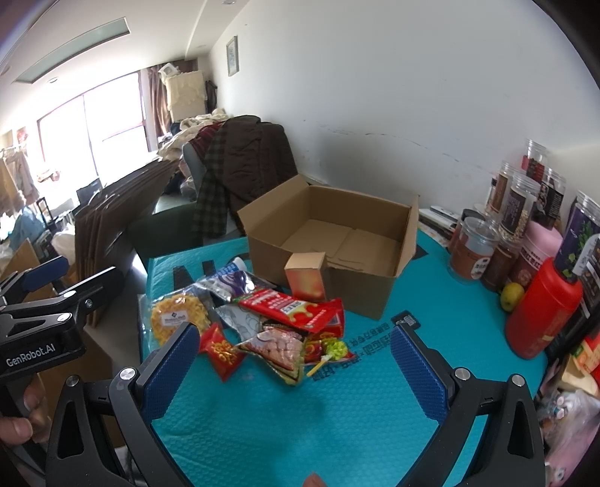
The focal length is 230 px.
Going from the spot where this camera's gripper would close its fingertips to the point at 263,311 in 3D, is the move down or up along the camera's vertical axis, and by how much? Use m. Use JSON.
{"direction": "down", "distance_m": 0.028}

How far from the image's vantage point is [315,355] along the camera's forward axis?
0.255 metres

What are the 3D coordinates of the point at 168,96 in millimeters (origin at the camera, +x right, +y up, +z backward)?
(-1598, 2004, -2059)

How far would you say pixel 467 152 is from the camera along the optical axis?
420 millimetres

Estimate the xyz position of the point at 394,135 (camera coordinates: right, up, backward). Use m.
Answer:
(0.311, 0.379, -0.611)

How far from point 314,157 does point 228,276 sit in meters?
0.889

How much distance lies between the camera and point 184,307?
29.9cm

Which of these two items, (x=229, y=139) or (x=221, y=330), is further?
(x=229, y=139)

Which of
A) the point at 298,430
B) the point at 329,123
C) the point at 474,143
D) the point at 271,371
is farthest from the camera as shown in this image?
the point at 329,123

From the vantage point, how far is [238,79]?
1508 millimetres

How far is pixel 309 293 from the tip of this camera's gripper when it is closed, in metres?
0.160

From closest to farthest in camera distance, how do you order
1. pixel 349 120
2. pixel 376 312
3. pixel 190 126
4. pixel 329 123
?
pixel 376 312, pixel 349 120, pixel 329 123, pixel 190 126

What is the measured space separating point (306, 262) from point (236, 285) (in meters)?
0.118

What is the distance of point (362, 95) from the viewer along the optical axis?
642mm

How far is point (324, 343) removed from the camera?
263 millimetres

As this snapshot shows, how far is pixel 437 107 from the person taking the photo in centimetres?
43.7

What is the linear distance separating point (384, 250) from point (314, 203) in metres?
0.196

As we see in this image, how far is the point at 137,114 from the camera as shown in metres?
2.353

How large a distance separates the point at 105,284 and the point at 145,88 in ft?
12.130

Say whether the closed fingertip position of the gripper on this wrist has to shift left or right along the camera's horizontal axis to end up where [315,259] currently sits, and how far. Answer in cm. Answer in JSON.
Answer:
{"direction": "right", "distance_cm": 2.2}

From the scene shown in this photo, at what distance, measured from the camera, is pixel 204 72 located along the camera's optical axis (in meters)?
2.128

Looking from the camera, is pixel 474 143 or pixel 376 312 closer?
pixel 376 312

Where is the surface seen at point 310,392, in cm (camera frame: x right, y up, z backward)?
(1.8, -16.3, -24.2)

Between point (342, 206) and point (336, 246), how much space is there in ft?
0.334

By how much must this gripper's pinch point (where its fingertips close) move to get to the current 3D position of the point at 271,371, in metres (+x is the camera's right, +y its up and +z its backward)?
(-0.032, -0.110, -0.136)

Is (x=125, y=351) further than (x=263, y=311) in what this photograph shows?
Yes

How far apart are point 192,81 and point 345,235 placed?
297.4 centimetres
